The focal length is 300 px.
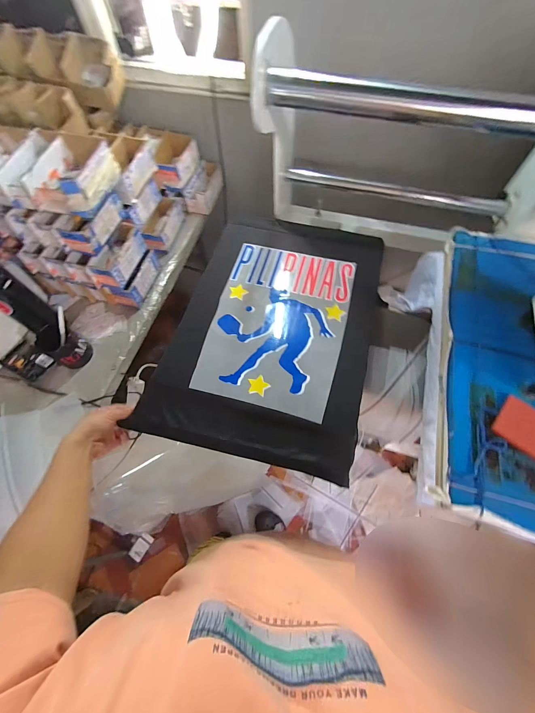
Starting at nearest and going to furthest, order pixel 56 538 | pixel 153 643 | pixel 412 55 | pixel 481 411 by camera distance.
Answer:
pixel 153 643 → pixel 56 538 → pixel 481 411 → pixel 412 55

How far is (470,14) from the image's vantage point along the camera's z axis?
0.59 meters

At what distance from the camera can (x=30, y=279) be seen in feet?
2.69

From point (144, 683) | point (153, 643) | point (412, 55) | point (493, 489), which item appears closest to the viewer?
point (144, 683)

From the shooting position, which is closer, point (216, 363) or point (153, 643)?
point (153, 643)

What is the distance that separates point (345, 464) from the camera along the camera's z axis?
1.788 feet

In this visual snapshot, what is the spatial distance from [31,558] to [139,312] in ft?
2.04

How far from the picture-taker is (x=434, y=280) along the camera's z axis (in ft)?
2.43

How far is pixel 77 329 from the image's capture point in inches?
32.40

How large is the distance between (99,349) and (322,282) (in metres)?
0.60

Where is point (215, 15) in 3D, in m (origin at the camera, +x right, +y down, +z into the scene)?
(-0.200, -1.307, 1.143)

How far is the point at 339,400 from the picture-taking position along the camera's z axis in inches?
22.59

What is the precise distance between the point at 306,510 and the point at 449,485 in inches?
38.13

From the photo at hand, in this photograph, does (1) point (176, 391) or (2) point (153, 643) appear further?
(1) point (176, 391)

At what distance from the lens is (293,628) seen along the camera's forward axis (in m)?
0.25

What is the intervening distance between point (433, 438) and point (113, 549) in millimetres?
1313

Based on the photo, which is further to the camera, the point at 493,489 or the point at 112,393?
the point at 112,393

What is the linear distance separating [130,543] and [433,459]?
126.4 centimetres

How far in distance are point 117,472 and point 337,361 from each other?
2.639 feet

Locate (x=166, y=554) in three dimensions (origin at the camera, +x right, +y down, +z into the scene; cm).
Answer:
(-42.0, 82.6, 124.3)

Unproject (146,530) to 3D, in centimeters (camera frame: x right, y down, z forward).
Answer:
(-51.1, 73.8, 126.2)

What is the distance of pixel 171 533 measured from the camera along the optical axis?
1.27 metres

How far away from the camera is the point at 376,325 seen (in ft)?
2.44
